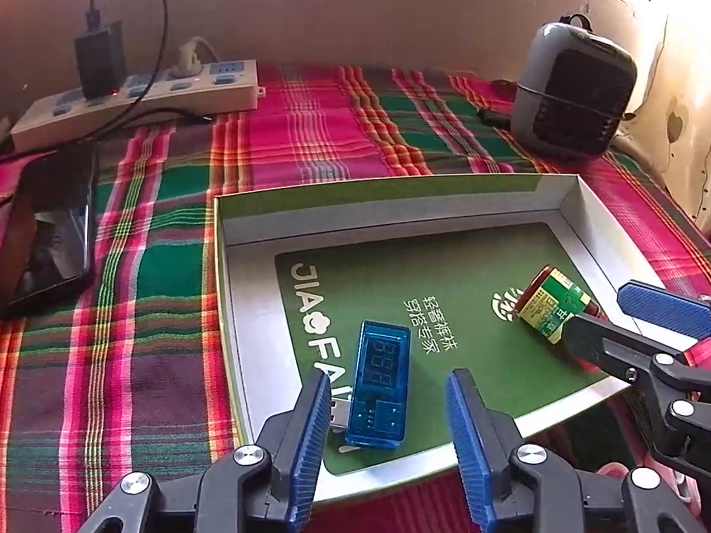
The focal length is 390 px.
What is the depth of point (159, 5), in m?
0.28
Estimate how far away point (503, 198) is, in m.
0.24
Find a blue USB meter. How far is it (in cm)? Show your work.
Pixel: (378, 383)
Edges: (353, 383), (408, 390)
Span in the image = √((408 − 353)² + (390 − 383)²) = 55 px
Real span ≈ 2.2 cm
Distance = focal length × real span ÷ span in the image = 390 × 2.2 ÷ 55 = 15.6 cm
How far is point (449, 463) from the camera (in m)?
0.15
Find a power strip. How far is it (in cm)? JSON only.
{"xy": [147, 102], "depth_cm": 26.4}
